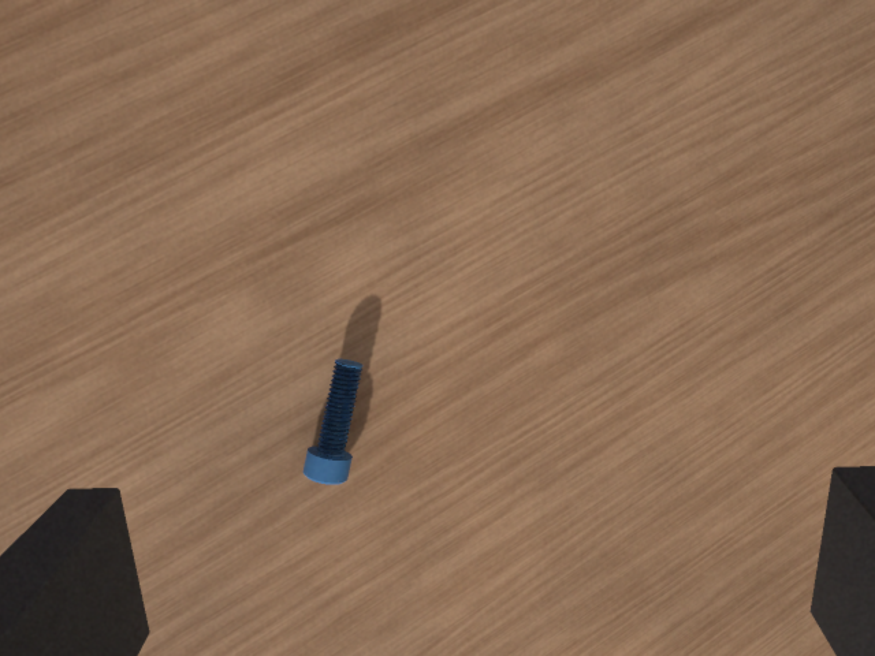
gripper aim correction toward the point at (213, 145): 5.0 centimetres to the left / 4.3 centimetres up
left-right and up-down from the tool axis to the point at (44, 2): 7.5 centimetres to the left / 6.8 centimetres up
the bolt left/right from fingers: 2.9 centimetres to the left
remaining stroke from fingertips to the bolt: 5.8 centimetres
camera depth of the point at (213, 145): 15.1 centimetres
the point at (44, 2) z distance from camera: 13.9 centimetres
